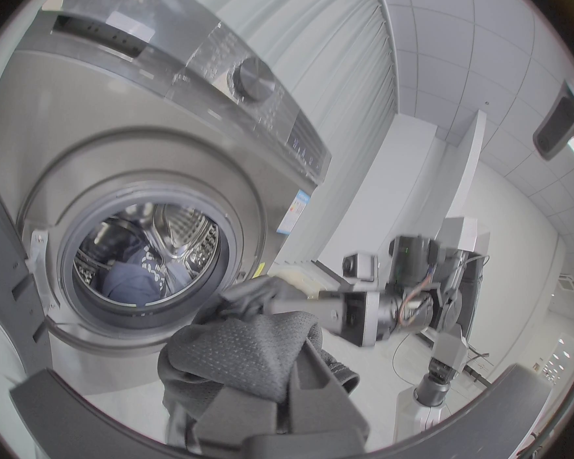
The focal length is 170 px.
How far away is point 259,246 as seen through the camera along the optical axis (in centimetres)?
39.1

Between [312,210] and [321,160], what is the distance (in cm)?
134.5

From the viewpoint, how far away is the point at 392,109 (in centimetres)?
201.2

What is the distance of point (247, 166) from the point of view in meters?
0.25

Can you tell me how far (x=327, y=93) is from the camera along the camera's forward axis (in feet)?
3.31

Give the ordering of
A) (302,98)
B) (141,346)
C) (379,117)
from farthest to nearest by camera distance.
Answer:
1. (379,117)
2. (302,98)
3. (141,346)

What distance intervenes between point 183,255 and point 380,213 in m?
2.45

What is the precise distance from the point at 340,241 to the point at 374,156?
1.38m

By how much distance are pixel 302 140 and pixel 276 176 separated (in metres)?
0.09

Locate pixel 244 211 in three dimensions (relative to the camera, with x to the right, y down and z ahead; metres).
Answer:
(-0.080, -0.035, 0.309)

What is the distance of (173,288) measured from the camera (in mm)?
469

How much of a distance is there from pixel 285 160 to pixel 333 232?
235.5 centimetres

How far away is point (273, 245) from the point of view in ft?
1.41

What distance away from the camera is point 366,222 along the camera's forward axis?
92.36 inches

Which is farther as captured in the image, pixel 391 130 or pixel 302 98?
pixel 391 130

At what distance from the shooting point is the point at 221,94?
0.531 feet

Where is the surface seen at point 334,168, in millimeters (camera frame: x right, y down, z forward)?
(472, -600, 1596)

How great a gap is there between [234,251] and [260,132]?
0.23m

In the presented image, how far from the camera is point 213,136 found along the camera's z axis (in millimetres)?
188

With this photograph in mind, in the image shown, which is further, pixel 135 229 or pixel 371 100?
pixel 371 100

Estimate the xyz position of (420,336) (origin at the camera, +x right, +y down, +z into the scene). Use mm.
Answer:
(1962, 1529, 1802)

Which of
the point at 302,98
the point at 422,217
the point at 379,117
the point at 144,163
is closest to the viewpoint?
the point at 144,163

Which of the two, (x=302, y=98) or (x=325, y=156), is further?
(x=302, y=98)
